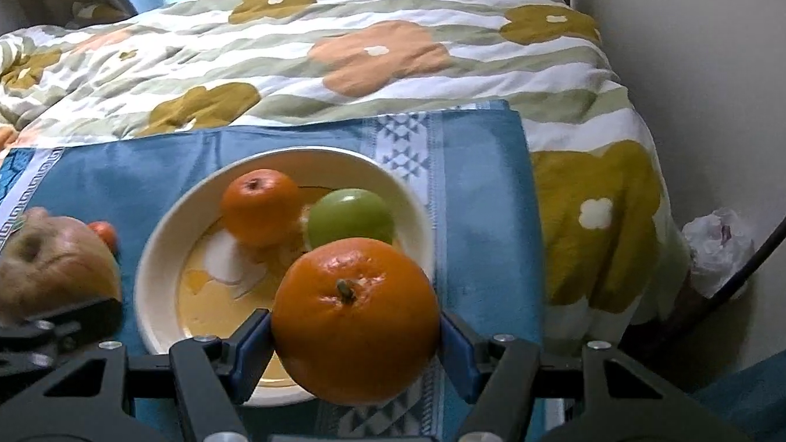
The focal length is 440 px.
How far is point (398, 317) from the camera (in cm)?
11.4
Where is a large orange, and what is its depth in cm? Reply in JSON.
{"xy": [356, 310], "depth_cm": 11.3}
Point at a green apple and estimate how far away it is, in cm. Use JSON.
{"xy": [347, 213], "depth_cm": 26.0}
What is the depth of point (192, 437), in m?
0.060
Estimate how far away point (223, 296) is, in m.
0.288
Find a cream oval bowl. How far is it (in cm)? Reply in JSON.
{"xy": [311, 166], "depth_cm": 33.3}
